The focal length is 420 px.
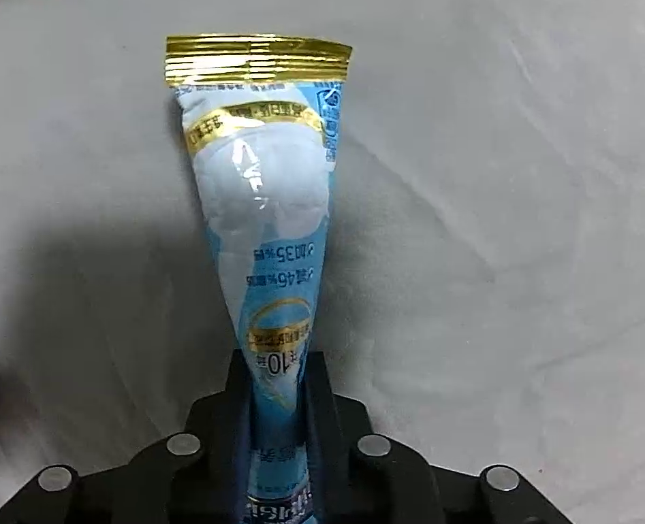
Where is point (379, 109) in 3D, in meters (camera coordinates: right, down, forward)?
(0.020, -0.051, 0.133)

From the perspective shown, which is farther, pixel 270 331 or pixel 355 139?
pixel 355 139

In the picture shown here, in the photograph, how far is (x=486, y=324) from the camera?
0.505 feet

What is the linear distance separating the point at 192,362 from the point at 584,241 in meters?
0.163

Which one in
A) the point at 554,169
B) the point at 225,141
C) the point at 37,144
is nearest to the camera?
the point at 225,141

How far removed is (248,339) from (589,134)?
152 millimetres

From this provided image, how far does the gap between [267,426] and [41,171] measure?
0.386ft

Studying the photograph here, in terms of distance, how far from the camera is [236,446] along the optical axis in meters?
0.080

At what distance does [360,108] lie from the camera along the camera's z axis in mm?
133

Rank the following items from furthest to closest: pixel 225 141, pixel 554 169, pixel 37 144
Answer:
pixel 554 169, pixel 37 144, pixel 225 141

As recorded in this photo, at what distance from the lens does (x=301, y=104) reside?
0.098 meters

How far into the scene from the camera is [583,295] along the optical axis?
0.512 feet

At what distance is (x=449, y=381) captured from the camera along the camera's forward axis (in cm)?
15.8

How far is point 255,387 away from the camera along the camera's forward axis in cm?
10.4

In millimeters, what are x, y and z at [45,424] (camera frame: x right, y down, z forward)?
(-121, 74, 147)

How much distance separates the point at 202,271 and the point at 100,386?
66 millimetres

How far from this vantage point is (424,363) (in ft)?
0.507

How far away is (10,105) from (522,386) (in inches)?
9.30

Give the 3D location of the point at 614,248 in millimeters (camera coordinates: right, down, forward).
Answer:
(129, -5, 153)

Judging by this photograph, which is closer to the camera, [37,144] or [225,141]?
[225,141]

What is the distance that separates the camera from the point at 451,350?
15.5 centimetres

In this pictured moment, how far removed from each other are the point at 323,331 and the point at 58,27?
14.9 cm

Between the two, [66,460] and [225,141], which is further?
[66,460]
